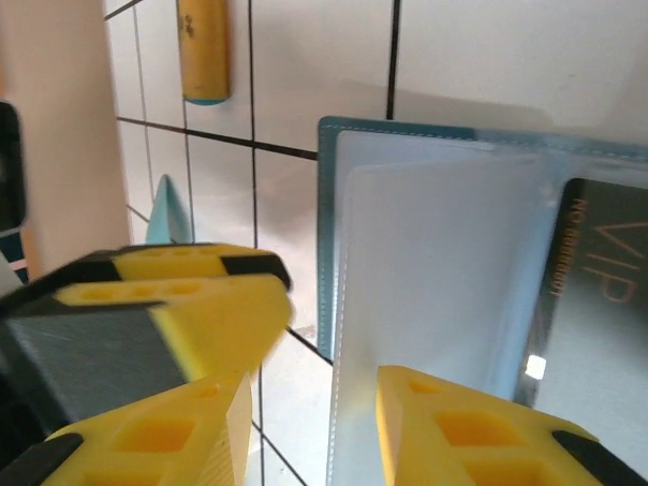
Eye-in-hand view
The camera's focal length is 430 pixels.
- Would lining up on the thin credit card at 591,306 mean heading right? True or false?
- true
